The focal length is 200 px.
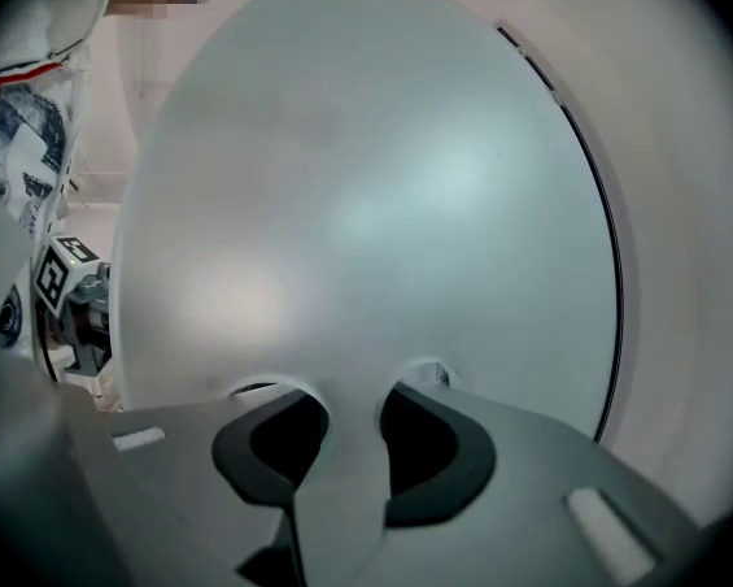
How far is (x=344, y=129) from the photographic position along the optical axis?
8.3 cm

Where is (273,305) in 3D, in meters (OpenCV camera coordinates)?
(-0.044, 0.006, 0.086)

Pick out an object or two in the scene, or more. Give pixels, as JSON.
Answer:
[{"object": "pale handle bar", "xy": [357, 391]}]

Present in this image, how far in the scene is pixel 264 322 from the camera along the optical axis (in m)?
0.087

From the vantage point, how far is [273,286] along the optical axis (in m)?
0.086

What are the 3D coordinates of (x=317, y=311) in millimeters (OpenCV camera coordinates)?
(-23, 8, 88)

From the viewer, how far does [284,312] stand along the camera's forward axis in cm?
8.7

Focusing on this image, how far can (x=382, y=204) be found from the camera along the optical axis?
0.294ft

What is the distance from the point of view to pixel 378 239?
9.1 centimetres

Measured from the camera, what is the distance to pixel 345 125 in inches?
3.24

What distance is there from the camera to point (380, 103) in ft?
0.269
